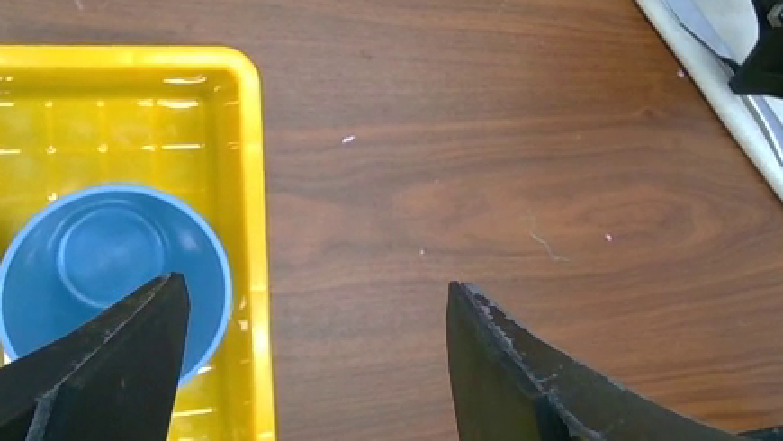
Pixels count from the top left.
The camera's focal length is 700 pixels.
To line the gripper up with the yellow tray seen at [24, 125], it needs to move 17 cm to the left.
Ignoring sideways offset, the yellow tray is ahead of the fingertips along the gripper's axis by 19 cm.
